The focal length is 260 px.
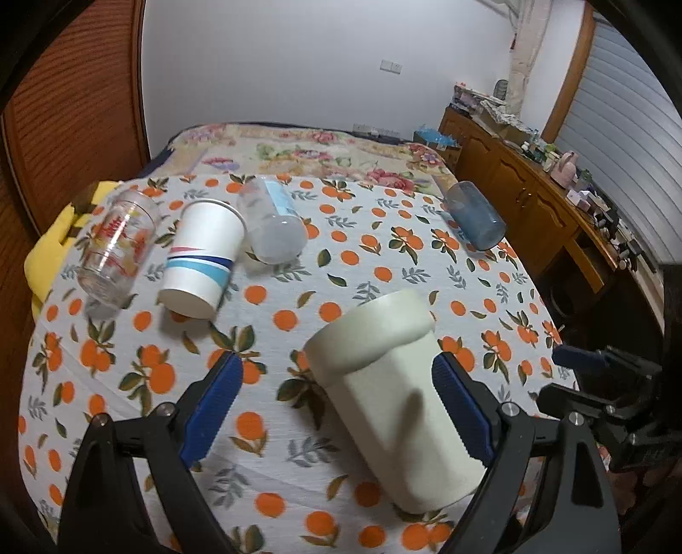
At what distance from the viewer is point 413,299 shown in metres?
0.15

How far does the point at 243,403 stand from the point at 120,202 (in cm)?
22.5

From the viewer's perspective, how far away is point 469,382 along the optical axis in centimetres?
8.5

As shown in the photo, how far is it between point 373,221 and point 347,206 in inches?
1.66

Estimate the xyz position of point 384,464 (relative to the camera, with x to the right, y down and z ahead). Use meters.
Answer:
(0.025, 0.102, 0.121)

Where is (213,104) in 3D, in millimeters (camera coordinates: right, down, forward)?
(-968, -1375, 1494)

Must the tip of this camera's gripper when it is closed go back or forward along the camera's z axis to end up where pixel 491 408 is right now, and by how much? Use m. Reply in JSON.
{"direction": "back", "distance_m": 0.062}

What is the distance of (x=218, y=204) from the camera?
0.658 feet

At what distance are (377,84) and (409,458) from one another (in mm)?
2227

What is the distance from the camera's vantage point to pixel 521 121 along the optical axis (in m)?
1.40

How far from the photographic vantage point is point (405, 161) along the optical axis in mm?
1161

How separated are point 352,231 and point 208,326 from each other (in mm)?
199

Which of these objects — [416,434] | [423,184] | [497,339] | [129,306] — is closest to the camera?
[416,434]

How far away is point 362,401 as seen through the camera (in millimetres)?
131

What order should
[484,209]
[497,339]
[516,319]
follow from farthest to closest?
[484,209]
[516,319]
[497,339]

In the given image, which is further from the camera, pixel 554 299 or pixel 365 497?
pixel 554 299

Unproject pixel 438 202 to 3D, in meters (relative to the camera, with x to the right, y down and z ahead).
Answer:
(0.172, -0.140, 0.416)

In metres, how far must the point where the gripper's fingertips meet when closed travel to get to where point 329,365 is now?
0.01

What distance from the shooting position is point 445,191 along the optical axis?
1.02 metres

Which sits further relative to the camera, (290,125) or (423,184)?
(290,125)

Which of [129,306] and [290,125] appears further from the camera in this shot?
[290,125]

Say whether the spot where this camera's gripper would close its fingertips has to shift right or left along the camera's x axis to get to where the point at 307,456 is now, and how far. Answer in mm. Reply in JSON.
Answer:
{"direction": "left", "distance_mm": 22}

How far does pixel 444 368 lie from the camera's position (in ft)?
0.33

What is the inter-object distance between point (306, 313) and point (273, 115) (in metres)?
2.05

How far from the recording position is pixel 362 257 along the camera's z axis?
292mm

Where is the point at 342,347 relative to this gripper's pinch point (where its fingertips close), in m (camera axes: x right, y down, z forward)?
(0.002, -0.001, 0.005)

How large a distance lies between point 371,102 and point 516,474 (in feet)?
7.42
